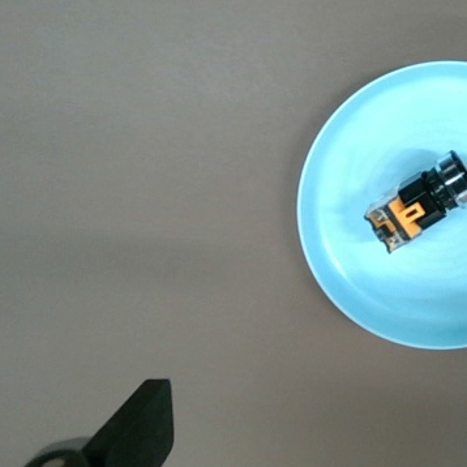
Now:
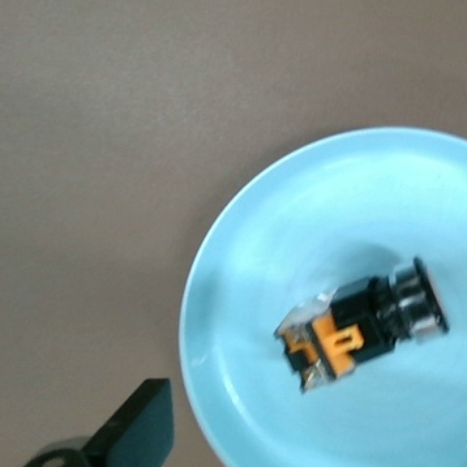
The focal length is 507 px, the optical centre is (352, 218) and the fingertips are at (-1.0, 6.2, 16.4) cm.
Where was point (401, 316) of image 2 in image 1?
[447, 191]
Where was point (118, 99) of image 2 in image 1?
[224, 79]
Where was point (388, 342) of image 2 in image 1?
[441, 210]
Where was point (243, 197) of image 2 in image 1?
[325, 132]
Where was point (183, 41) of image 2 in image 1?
[262, 28]
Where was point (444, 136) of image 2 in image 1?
[459, 62]
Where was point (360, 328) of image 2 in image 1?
[421, 203]
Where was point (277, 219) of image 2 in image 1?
[350, 144]
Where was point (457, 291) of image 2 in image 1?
out of view
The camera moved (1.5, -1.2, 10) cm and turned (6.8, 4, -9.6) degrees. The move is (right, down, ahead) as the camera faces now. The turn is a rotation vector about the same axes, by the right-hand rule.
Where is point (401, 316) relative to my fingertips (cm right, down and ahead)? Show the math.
In image 1: (447, 191)
Lens distortion: small
Without the rotation = (447, 191) rotated by (-6.8, -4, 9.6) degrees = (409, 264)
Shift in y = 264 - 316 = -52 px
Pixels from centre = 264 - 218 = 46 px
Depth = (focal length × move down - pixels from centre × move ahead) / shift = (507 × (-1.2) - 46 × 10) / (-52) = (-608.4 - 460) / (-52) = -1068.4 / (-52) = 20.5 cm
Right of the camera = (x - centre x) × depth / focal length = (401 - 352) × 20.5 / 507 = 2.0 cm
Down from the camera = (y - centre y) × depth / focal length = (316 - 218) × 20.5 / 507 = 4.0 cm
From the fingertips = (right, down, depth) - fingertips = (2.0, 4.0, 20.5) - (-1.0, 6.2, 16.4) = (3.0, -2.2, 4.1) cm
Between the fingers? no
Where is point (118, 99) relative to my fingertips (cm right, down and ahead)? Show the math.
In image 1: (224, 79)
Lens distortion: small
Without the rotation = (224, 79) rotated by (-6.8, -4, 9.6) degrees = (210, 118)
Shift in x = 210 - 118 = 92 px
Pixels from centre = 210 - 352 = -142 px
Depth = (focal length × move right - pixels from centre × move ahead) / shift = (507 × 1.5 - (-142) × 10) / 92 = (760.5 - (-1420)) / 92 = 2180.5 / 92 = 23.7 cm
Right of the camera = (x - centre x) × depth / focal length = (118 - 352) × 23.7 / 507 = -10.9 cm
Down from the camera = (y - centre y) × depth / focal length = (99 - 218) × 23.7 / 507 = -5.6 cm
From the fingertips = (right, down, depth) - fingertips = (-10.9, -5.6, 23.7) - (-1.0, 6.2, 16.4) = (-9.9, -11.8, 7.3) cm
Between the fingers? no
